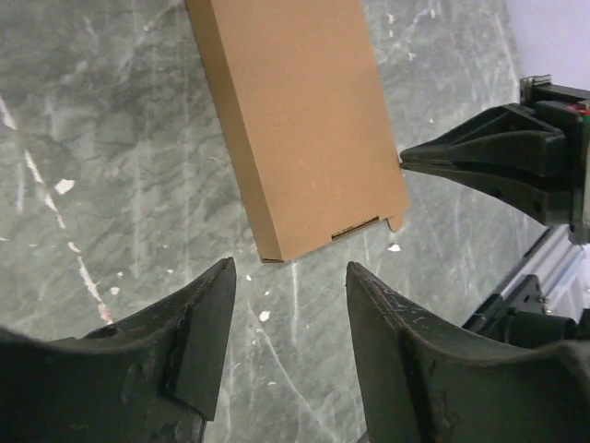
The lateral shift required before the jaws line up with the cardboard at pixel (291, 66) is 0.2 inches to the left.
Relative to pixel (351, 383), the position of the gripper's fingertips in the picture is higher.
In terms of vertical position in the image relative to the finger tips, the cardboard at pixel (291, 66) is further up.
